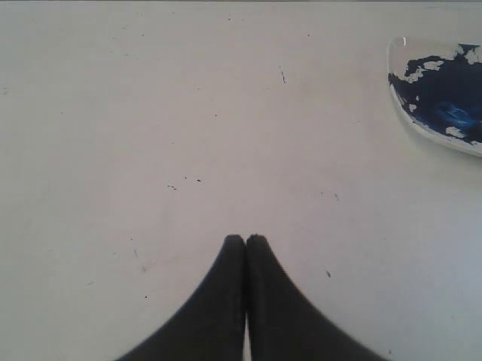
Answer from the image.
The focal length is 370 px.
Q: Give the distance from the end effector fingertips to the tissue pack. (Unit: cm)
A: There isn't a tissue pack in this view.
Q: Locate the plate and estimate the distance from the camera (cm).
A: (410, 120), 39.1 centimetres
